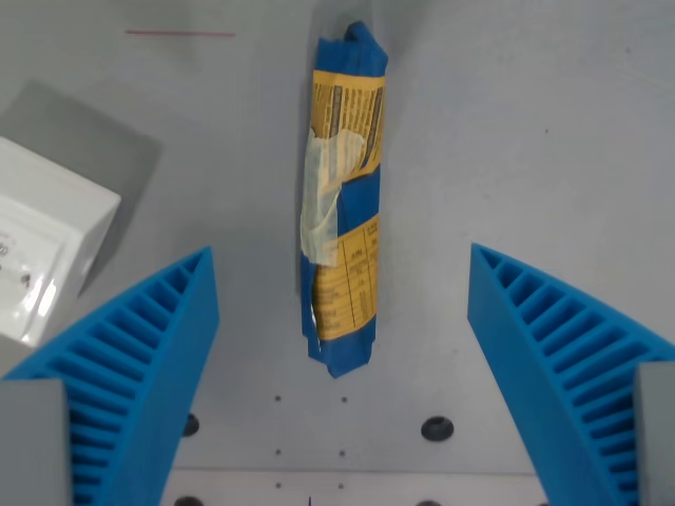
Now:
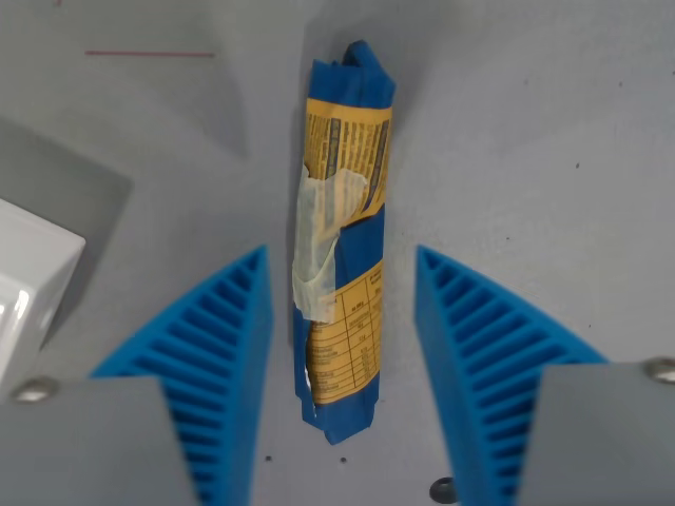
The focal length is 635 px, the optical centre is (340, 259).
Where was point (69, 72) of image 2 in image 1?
[109, 49]
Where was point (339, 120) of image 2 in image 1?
[340, 87]
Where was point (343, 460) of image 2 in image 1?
[344, 399]
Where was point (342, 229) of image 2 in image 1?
[343, 183]
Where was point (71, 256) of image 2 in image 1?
[108, 211]
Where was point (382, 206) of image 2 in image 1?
[378, 165]
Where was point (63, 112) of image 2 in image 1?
[103, 84]
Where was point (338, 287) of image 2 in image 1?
[339, 234]
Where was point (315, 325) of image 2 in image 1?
[320, 268]
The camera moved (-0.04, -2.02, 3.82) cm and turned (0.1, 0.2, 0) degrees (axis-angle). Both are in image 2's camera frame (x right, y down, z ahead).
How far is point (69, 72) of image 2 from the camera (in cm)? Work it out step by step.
Match in image 1: (109, 49)
Lens distortion: small
With the camera's turn undone = (109, 49) rotated by (-0.1, -0.2, 0) degrees = (107, 50)
Shift in x = 107 - 69 = 38 px
Pixels from centre = 107 - 340 = -233 px
Depth = (focal length * move right - pixels from centre * move ahead) / shift = (635 * (-0.04) - (-233) * 3.82) / 38 = (-25.4 - (-890.06)) / 38 = 864.66 / 38 = 22.8 cm
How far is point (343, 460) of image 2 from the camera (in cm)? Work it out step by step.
Match in image 1: (344, 399)
Lens distortion: small
With the camera's turn undone = (344, 399) rotated by (-0.1, -0.2, 0) degrees = (342, 400)
Shift in y = 400 - 460 = -60 px
Pixels from centre = 400 - 259 = 141 px
Depth = (focal length * move down - pixels from centre * move ahead) / shift = (635 * (-2.02) - 141 * 3.82) / (-60) = (-1282.7 - 538.62) / (-60) = -1821.32 / (-60) = 30.4 cm
